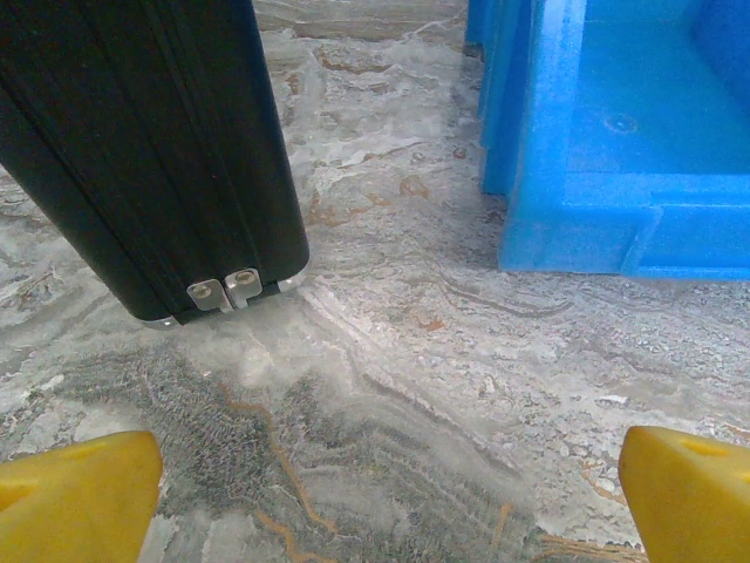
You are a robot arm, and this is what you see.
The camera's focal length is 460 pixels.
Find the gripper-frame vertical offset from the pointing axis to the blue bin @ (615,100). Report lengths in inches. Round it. It's 2 in up.
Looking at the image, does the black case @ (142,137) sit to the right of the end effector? Nope.
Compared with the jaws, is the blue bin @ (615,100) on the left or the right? Should be right.
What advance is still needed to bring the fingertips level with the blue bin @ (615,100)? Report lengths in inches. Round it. Around 8 in to go.
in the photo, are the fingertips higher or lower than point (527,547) The fingertips are higher in the photo.
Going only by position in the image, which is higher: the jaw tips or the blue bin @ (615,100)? The blue bin @ (615,100) is higher in the image.
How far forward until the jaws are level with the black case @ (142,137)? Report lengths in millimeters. Close to 40 mm.
